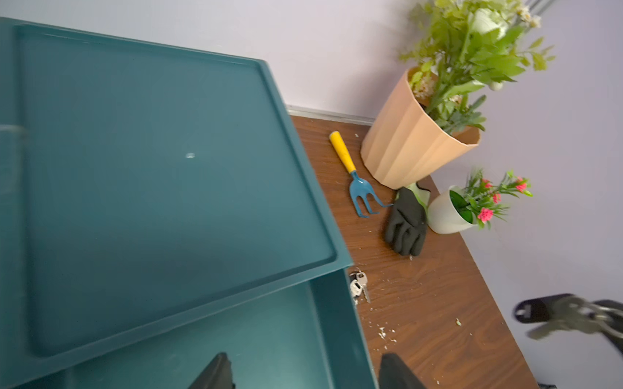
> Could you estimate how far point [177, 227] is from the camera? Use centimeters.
14.2
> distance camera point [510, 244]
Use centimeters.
58.7
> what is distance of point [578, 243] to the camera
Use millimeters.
499
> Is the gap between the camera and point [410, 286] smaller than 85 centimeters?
yes
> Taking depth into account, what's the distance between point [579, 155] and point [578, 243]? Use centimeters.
16.3
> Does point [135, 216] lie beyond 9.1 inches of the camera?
no
